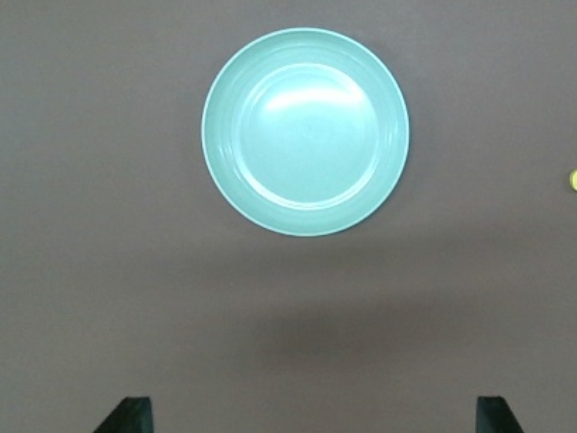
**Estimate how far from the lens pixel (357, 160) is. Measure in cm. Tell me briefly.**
In camera coordinates, pixel (357, 160) has a depth of 53.8 cm.

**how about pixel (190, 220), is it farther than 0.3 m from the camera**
yes

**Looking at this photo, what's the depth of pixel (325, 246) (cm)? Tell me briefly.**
In this image, the depth of pixel (325, 246) is roughly 56.0 cm.

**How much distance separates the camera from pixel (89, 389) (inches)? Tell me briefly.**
Pixel (89, 389) has a depth from the camera of 24.0 in.

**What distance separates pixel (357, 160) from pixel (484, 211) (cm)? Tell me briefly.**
A straight line from pixel (357, 160) to pixel (484, 211) would be 13.9 cm long.

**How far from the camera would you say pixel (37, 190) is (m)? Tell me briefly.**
Pixel (37, 190) sits 0.584 m from the camera.

